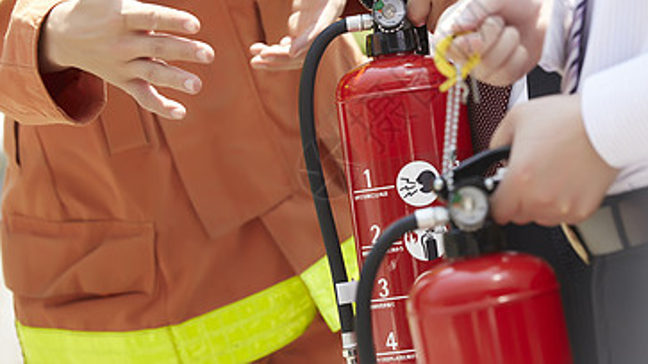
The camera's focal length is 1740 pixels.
the surface at (488, 102) or the yellow pin ring at (450, 65) nearer camera ... the yellow pin ring at (450, 65)
more distant of the extinguisher hose at (316, 159) / the shirt cuff at (627, 115) ... the extinguisher hose
more distant: the surface at (38, 270) or the surface at (572, 181) ... the surface at (38, 270)
the surface at (397, 266) z distance from camera ... 2.0 m
distance between the extinguisher hose at (316, 159) and the yellow pin ring at (450, 65) ... 0.4 m
the surface at (38, 270) to the shirt cuff at (627, 115) dist ... 1.3 m
